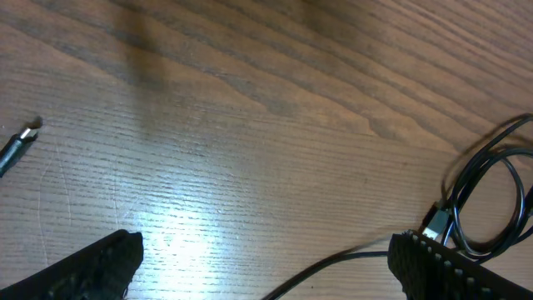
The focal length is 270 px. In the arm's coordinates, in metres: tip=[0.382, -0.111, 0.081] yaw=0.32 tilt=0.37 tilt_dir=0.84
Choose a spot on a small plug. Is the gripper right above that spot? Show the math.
Small plug: at (21, 141)
Where the gripper would land: (224, 165)
Error right in the picture ≈ -0.105 m
Error up in the picture ≈ 0.024 m
Picture right, in the arm's axes = (cos(yaw), sin(yaw)) = (cos(0.32), sin(0.32)) = (0.949, 0.315)
Picture up, in the arm's axes = (-sin(yaw), cos(yaw)) = (-0.315, 0.949)
Move = error right × picture right + error up × picture up = -0.105 × (0.949, 0.315) + 0.024 × (-0.315, 0.949) = (-0.107, -0.010) m
Target = tip + move = (0.382, -0.111) + (-0.107, -0.010) = (0.275, -0.121) m
Length of the move = √((-0.107)² + (-0.010)²) = 0.107 m
Lined up (within 0.02 m)? 0.107 ≥ 0.02, so no
